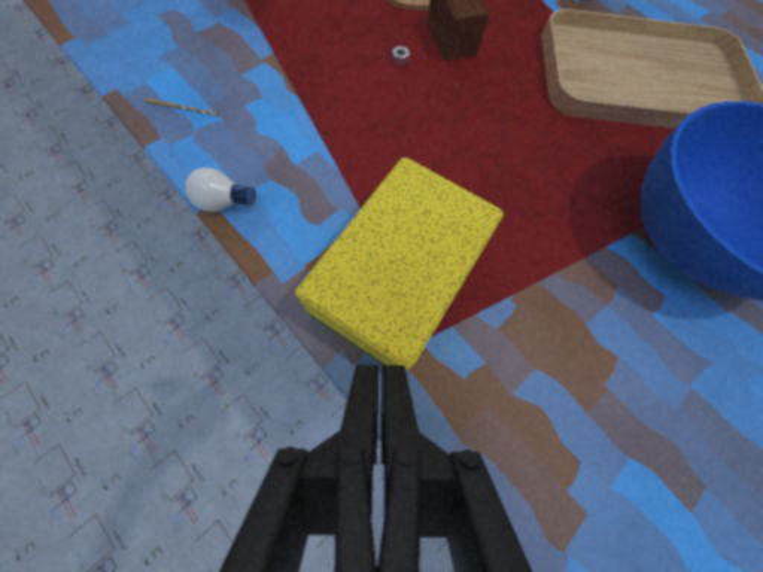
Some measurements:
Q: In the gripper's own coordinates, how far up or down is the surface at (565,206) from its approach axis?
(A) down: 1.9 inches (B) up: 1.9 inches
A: (B) up: 1.9 inches
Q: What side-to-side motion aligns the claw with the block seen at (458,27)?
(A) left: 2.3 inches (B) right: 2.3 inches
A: (B) right: 2.3 inches
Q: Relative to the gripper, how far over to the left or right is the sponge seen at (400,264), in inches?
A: Right: 0.4 inches
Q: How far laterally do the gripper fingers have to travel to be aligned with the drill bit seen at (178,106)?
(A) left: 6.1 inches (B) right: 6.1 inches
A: (A) left: 6.1 inches
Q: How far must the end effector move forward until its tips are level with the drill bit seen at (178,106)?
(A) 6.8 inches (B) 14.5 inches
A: (A) 6.8 inches
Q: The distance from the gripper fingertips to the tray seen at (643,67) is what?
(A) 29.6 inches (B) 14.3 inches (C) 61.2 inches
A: (B) 14.3 inches
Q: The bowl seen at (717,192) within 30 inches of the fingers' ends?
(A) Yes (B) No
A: (A) Yes
